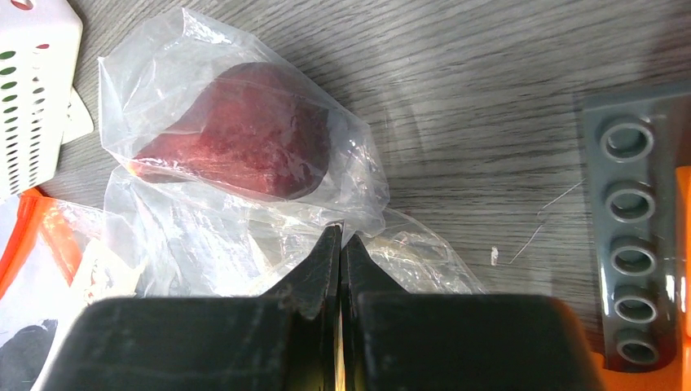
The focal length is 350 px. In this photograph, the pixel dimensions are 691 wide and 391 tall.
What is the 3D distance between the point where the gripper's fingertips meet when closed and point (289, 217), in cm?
2.7

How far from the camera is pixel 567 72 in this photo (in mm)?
88

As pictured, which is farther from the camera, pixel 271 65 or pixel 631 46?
pixel 271 65

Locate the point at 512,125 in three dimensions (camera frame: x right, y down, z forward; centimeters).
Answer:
(4.7, -2.0, 10.1)

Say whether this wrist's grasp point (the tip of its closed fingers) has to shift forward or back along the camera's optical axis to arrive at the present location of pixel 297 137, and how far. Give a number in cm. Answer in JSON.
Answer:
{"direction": "back", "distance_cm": 2.8}

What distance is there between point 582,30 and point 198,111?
0.11 m

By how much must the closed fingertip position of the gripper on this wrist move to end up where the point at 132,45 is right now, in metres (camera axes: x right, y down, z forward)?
(-0.108, -0.095, 0.031)

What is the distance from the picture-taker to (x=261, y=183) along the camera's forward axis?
116 millimetres

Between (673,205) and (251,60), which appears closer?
(673,205)

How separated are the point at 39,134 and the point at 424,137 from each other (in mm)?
310

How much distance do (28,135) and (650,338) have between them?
37.2 cm

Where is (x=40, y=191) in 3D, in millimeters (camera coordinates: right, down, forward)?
(-405, -6, 459)

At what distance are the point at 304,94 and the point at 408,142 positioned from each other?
0.136 feet

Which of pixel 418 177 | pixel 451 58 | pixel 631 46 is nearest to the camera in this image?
pixel 631 46

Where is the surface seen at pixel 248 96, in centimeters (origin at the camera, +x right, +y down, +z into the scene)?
(-3.3, -3.4, 11.9)

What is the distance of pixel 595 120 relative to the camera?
8.1 centimetres

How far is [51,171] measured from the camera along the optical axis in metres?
0.35

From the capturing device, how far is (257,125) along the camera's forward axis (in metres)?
0.12

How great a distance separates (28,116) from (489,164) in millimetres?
295

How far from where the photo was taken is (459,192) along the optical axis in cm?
12.1

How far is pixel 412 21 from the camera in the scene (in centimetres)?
10.2

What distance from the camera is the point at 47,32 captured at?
0.18m

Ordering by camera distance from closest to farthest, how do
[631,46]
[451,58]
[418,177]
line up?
1. [631,46]
2. [451,58]
3. [418,177]

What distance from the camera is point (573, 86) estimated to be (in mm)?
88

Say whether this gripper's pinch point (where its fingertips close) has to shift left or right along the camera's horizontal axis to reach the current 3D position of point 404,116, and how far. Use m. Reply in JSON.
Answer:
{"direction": "right", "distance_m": 0.022}

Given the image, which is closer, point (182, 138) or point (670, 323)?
point (670, 323)

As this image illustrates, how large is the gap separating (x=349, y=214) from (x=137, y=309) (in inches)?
4.38
